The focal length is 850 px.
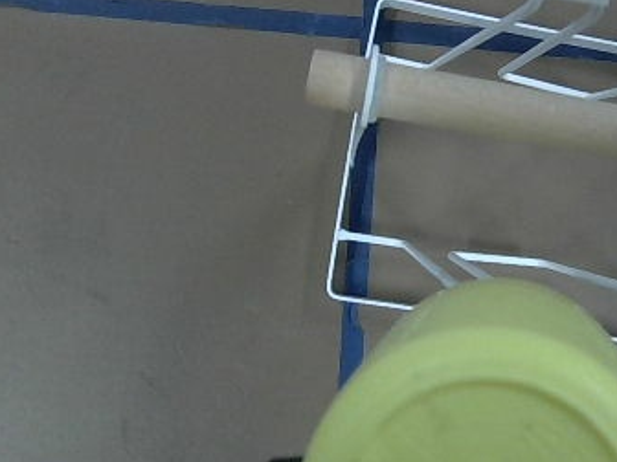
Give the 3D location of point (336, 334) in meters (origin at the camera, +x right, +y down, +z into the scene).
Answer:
(0.012, 0.044, 0.371)

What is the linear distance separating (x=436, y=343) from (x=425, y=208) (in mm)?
237

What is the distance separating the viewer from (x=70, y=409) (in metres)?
0.377

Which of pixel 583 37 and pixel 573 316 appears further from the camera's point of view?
pixel 583 37

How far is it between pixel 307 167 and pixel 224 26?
71mm

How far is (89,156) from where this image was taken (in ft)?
1.235

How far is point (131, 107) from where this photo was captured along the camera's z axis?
14.78 inches

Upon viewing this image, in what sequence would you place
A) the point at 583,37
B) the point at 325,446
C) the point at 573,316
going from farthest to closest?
the point at 583,37
the point at 573,316
the point at 325,446

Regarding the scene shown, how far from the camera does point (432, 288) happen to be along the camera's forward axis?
36.8 centimetres

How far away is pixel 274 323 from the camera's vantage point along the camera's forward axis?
0.372 meters

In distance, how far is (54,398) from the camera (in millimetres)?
377

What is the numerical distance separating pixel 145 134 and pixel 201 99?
2.7cm

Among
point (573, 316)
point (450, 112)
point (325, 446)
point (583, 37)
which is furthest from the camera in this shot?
point (583, 37)

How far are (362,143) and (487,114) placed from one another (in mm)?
174

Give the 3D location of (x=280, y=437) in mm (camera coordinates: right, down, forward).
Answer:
(-11, 87, 372)

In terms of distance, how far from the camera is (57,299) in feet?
1.237

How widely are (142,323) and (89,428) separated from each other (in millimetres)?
48

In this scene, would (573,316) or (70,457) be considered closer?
(573,316)

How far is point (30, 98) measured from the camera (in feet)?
1.239

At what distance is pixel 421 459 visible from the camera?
0.130m

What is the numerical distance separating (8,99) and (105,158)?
0.155 feet

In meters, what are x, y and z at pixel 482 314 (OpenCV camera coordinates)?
(0.030, 0.014, 0.146)
